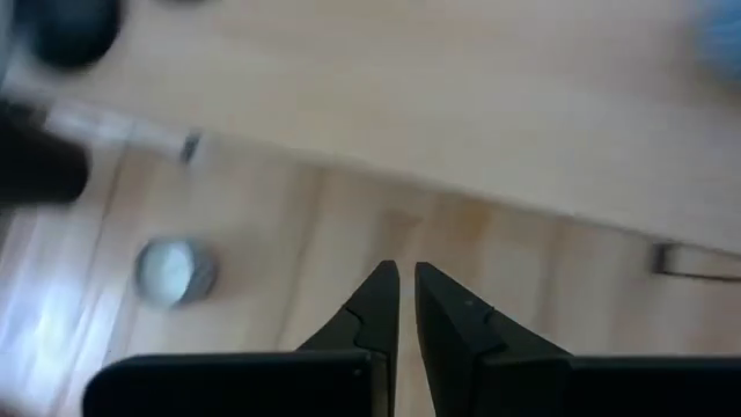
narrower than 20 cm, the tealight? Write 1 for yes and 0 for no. 1
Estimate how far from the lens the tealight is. Estimated at 36.8 cm.
